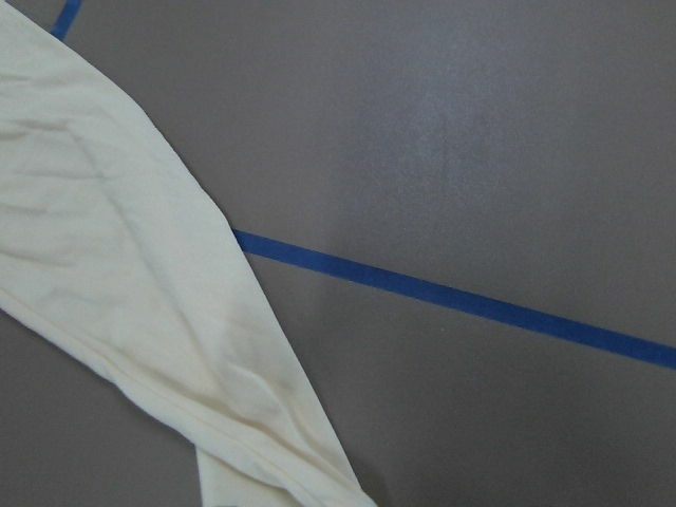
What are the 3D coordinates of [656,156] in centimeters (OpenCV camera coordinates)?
(16.5, -5.0, 25.4)

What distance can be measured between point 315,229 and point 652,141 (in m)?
0.18

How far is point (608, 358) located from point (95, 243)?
0.26 m

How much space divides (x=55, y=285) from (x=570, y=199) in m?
0.27

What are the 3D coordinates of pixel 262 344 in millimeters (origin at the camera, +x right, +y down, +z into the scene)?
(-36, 44, 229)

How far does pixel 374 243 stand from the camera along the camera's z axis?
0.25 m

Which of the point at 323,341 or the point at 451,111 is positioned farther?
the point at 451,111

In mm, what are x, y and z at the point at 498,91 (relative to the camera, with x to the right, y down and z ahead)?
(87, -88, 266)

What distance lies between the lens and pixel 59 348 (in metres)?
0.24

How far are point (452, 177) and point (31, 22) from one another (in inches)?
10.31

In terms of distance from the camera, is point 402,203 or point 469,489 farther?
point 402,203

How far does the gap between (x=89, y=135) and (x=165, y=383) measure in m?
0.14

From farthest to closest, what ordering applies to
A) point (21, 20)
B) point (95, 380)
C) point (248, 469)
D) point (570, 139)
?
point (21, 20), point (570, 139), point (95, 380), point (248, 469)

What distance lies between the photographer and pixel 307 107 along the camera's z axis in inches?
10.55

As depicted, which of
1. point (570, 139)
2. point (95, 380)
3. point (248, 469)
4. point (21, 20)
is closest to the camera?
point (248, 469)

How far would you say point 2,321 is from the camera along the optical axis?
0.800ft

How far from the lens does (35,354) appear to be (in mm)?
239

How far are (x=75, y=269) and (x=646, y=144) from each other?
0.30 meters

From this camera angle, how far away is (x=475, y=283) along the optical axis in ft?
0.79

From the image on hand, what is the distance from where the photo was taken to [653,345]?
0.23 m

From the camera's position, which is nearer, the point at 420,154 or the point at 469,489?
the point at 469,489

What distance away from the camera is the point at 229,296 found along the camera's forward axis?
0.776 feet

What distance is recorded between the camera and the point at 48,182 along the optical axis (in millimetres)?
261
